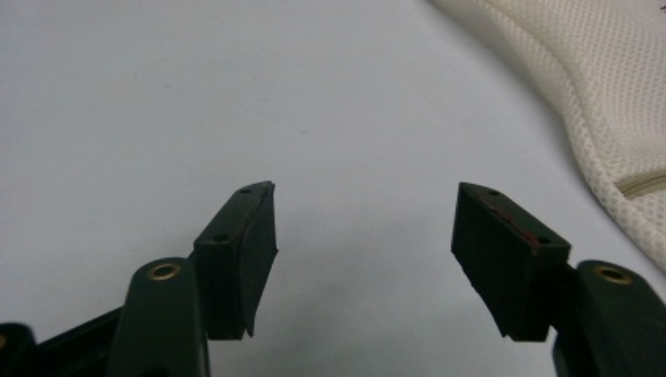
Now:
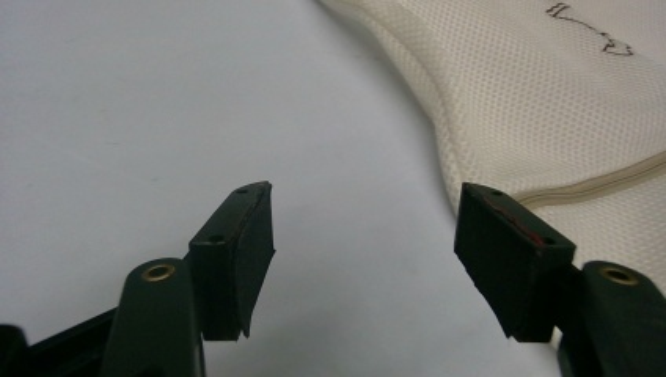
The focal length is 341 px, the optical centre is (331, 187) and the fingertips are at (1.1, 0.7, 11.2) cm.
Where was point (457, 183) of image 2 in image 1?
[599, 165]
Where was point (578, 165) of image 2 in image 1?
out of view
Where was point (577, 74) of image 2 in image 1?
out of view
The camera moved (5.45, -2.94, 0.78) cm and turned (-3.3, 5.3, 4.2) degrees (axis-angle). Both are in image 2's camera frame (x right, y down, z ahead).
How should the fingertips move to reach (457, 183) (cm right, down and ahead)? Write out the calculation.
Match in image 1: (599, 165)
Lens distortion: small
With the camera's turn undone = (599, 165) rotated by (3.3, -5.3, -4.2) degrees = (550, 130)
Parallax in x = 550 - 457 = 93 px
Pixels from centre = 550 - 331 = 219 px
Depth = (focal length × move right - pixels from centre × move ahead) / parallax = (341 × 5.45 - 219 × 0.78) / 93 = (1858.45 - 170.82) / 93 = 1687.63 / 93 = 18.1 cm
Right of the camera = (x - centre x) × depth / focal length = (457 - 331) × 18.1 / 341 = 6.7 cm
Down from the camera = (y - centre y) × depth / focal length = (183 - 187) × 18.1 / 341 = -0.2 cm
From the fingertips = (right, down, depth) - fingertips = (6.7, -0.2, 18.1) - (1.1, 0.7, 11.2) = (5.6, -0.9, 6.9) cm
Between the fingers? no
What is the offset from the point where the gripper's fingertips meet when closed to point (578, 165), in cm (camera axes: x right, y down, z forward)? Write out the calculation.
Match in image 1: out of view, so can't triangulate
Estimated depth ≈ 20.1 cm
Right of the camera ≈ 14.8 cm
Down from the camera ≈ -1.3 cm
From the fingertips = (right, down, depth) - fingertips = (14.8, -1.3, 20.1) - (1.1, 0.7, 11.2) = (13.7, -2.0, 8.9) cm
Between the fingers? no
